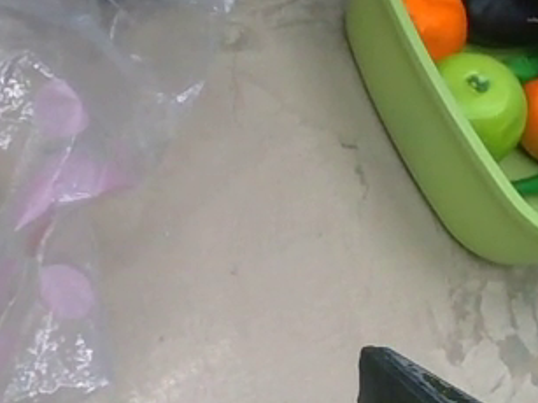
- the green apple major axis length (cm): 6
